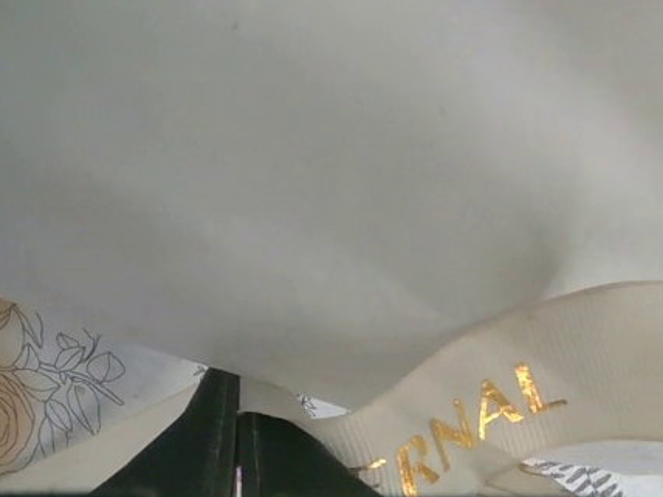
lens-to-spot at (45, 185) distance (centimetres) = 15.3
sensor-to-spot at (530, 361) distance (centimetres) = 16.4
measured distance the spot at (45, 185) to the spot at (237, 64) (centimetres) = 5.4
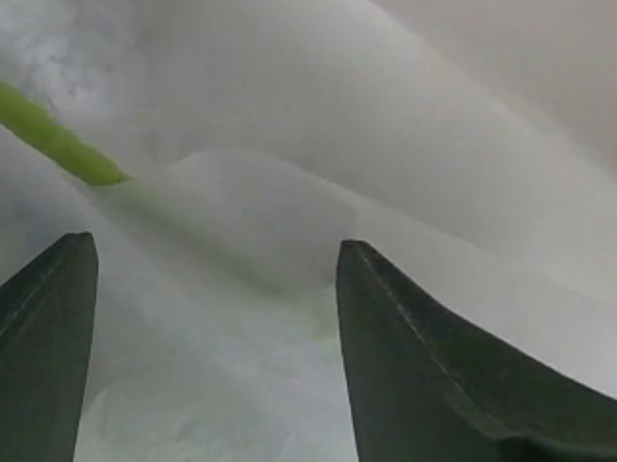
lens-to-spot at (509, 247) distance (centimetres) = 20.8
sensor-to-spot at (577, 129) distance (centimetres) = 20.8
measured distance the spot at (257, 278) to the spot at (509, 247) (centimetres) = 6.9
